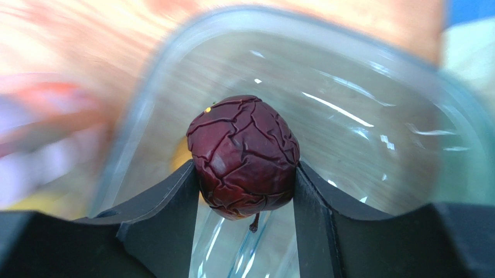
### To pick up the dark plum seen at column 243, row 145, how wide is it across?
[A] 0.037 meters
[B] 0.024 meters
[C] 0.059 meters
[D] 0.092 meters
[C] 0.059 meters

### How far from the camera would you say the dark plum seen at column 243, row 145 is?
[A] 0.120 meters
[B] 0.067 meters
[A] 0.120 meters

